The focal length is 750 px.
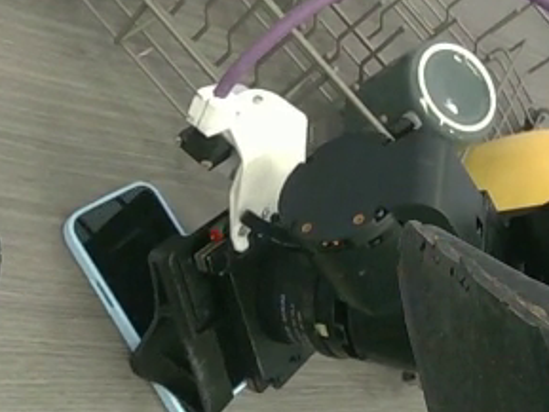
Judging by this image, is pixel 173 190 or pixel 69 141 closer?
pixel 69 141

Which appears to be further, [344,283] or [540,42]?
[540,42]

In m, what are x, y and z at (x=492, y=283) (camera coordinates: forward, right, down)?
(0.111, 0.031, 0.011)

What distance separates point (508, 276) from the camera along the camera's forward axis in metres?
0.115

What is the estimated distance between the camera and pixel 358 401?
0.558 m

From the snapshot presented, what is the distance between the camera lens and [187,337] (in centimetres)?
37.7

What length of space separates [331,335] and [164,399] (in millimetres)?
152

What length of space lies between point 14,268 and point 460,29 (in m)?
0.614

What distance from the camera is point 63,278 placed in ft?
1.483

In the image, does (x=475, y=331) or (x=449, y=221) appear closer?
(x=475, y=331)

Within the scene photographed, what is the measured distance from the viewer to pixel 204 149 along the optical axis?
0.369m

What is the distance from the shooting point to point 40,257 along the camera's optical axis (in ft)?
1.467

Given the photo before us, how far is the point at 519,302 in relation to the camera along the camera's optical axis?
0.337ft

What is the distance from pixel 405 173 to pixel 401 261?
12.6cm

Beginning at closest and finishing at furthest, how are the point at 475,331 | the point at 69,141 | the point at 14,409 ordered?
the point at 475,331 < the point at 14,409 < the point at 69,141

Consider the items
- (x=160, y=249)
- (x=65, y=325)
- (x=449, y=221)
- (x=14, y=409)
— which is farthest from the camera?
(x=65, y=325)

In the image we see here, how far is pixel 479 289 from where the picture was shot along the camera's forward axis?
0.112 metres

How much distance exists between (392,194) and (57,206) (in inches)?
10.48

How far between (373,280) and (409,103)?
10.95 inches

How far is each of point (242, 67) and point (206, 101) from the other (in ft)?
0.089

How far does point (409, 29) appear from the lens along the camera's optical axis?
2.605 ft

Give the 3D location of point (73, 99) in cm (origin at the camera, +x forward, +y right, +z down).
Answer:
(50.6, -14.0, -7.4)

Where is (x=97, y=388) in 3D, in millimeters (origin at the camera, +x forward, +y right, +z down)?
(438, -104, 106)
